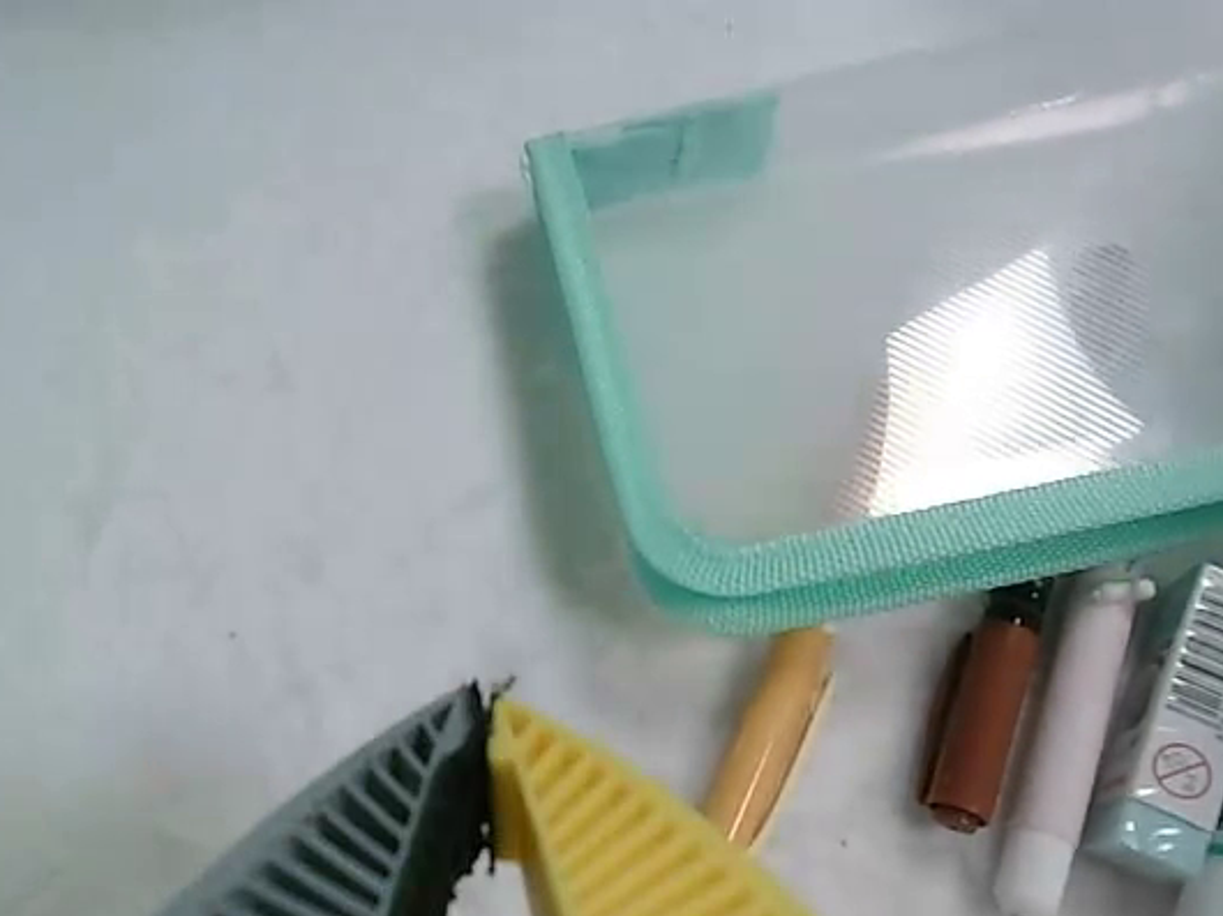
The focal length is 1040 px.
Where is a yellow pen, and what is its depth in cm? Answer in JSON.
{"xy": [771, 734], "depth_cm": 20.6}
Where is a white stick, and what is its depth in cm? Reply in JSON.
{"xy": [1067, 753], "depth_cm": 19.8}
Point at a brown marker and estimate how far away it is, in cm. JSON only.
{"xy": [981, 716], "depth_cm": 20.1}
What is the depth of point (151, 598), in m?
0.238
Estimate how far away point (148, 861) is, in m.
0.213
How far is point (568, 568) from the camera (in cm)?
23.4
